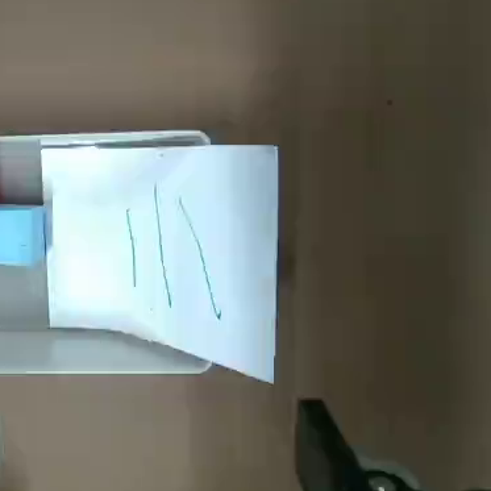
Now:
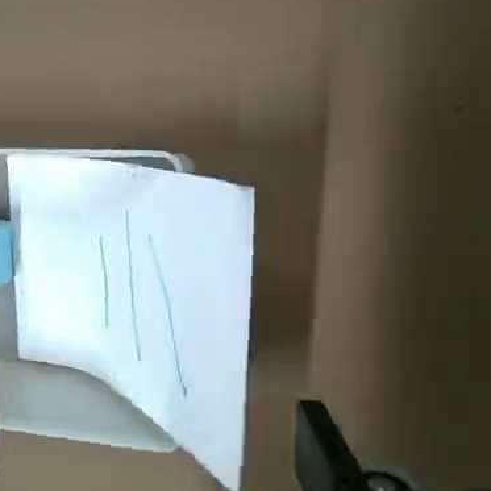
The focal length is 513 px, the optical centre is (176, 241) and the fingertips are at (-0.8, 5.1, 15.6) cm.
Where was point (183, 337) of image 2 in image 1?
[217, 272]
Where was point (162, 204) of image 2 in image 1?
[192, 175]
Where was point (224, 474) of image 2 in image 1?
[259, 374]
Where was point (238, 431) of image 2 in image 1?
[271, 340]
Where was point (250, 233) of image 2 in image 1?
[275, 187]
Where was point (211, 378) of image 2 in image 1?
[244, 302]
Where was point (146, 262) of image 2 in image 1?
[178, 223]
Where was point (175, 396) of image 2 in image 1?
[209, 323]
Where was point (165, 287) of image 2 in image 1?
[198, 240]
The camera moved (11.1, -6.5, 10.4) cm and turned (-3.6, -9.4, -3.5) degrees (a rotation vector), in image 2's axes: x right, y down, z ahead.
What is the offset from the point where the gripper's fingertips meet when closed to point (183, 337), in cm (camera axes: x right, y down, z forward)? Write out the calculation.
In image 1: (217, 272)
Lens distortion: small
With the camera's turn undone = (217, 272) rotated by (3.6, 9.4, 3.5) degrees = (302, 245)
Disparity in x = 302 − 183 = 119 px
Pixels from centre = 302 − 176 = 126 px
Depth = (focal length × move right − pixels from centre × move ahead) / disparity = (513 × 11.1 − 126 × 10.4) / 119 = (5694.3 − 1310.4) / 119 = 4383.9 / 119 = 36.8 cm
Right of the camera = (x − centre x) × depth / focal length = (183 − 176) × 36.8 / 513 = 0.5 cm
Down from the camera = (y − centre y) × depth / focal length = (337 − 241) × 36.8 / 513 = 6.9 cm
Offset = (right, down, depth) − fingertips = (0.5, 6.9, 36.8) − (-0.8, 5.1, 15.6) = (1.3, 1.8, 21.2) cm
Is that point where the fingertips would close? no
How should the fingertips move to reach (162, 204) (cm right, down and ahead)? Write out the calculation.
In image 1: (192, 175)
Lens distortion: small
With the camera's turn undone = (192, 175) rotated by (3.6, 9.4, 3.5) degrees = (283, 144)
Disparity in x = 283 − 162 = 121 px
Pixels from centre = 283 − 176 = 107 px
Depth = (focal length × move right − pixels from centre × move ahead) / disparity = (513 × 11.1 − 107 × 10.4) / 121 = (5694.3 − 1112.8) / 121 = 4581.5 / 121 = 37.9 cm
Right of the camera = (x − centre x) × depth / focal length = (162 − 176) × 37.9 / 513 = -1.0 cm
Down from the camera = (y − centre y) × depth / focal length = (204 − 241) × 37.9 / 513 = -2.7 cm
Offset = (right, down, depth) − fingertips = (-1.0, -2.7, 37.9) − (-0.8, 5.1, 15.6) = (-0.2, -7.8, 22.3) cm
Is that point where the fingertips would close? no
